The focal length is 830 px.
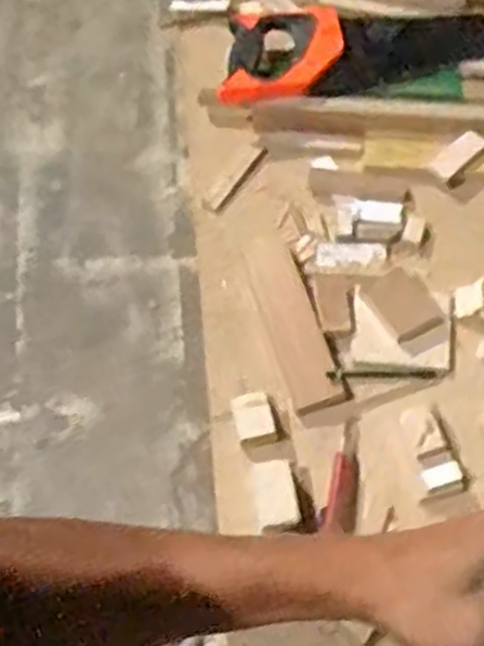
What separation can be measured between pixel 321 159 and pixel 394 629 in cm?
67.0

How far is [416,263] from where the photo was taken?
0.887 meters

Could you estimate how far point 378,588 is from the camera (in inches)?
14.79

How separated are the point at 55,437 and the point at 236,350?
955 mm

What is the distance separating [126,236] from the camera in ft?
6.326

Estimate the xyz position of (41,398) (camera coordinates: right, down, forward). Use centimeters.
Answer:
(-41.8, 16.0, 173.7)

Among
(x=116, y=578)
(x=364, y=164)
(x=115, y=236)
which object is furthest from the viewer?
(x=115, y=236)

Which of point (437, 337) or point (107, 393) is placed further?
point (107, 393)

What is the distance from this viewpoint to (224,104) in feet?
3.203

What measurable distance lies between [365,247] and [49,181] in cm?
128.1

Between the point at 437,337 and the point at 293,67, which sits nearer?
the point at 437,337

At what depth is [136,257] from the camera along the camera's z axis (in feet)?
6.152

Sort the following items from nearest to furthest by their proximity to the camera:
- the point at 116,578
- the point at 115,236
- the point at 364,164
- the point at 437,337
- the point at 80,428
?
the point at 116,578
the point at 437,337
the point at 364,164
the point at 80,428
the point at 115,236

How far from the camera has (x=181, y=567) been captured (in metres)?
0.407

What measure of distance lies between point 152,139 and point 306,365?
52.03 inches

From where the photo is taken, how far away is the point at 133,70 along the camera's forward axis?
206.2cm

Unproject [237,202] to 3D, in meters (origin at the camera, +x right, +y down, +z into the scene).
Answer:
(-0.004, -0.131, 0.945)

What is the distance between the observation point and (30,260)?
75.57 inches

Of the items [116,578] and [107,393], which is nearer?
[116,578]

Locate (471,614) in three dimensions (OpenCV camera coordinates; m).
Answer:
(0.101, 0.128, 0.353)

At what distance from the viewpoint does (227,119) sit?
1.002 metres

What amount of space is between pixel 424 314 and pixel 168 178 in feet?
4.061

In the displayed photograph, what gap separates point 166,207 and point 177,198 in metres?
0.033
